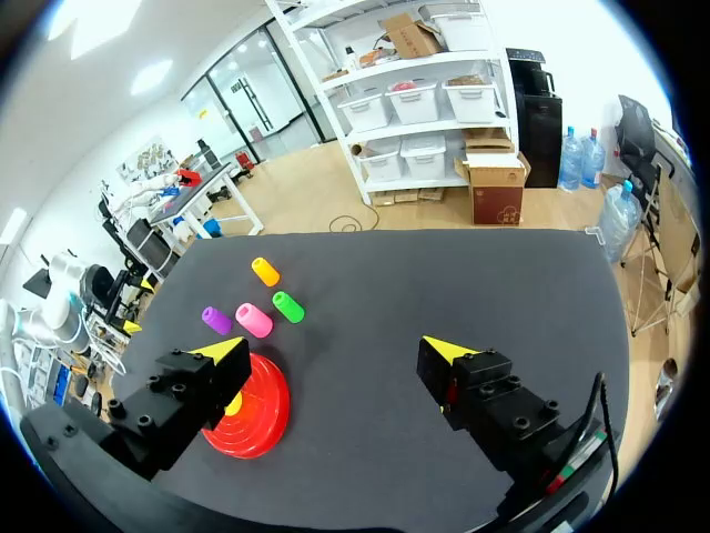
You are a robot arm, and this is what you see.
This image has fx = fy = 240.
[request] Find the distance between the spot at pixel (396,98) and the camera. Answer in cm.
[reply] It's roughly 114 centimeters from the lens.
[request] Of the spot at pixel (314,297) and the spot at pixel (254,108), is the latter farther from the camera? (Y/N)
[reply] Y
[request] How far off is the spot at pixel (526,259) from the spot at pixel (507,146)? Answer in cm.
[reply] ~123 centimeters
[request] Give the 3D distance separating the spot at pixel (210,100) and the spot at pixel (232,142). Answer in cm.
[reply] The distance is about 114 centimeters.
